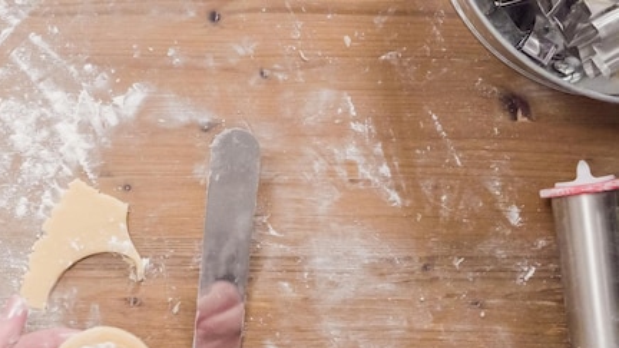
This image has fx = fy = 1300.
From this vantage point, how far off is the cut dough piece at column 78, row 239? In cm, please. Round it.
Approximately 92 cm.
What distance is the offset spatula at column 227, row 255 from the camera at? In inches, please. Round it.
Approximately 36 in.
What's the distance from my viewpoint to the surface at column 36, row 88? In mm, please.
Approximately 931 mm.
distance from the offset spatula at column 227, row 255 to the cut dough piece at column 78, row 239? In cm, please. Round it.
Approximately 11 cm.
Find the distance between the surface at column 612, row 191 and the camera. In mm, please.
Approximately 911 mm.
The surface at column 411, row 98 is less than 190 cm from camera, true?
Yes.
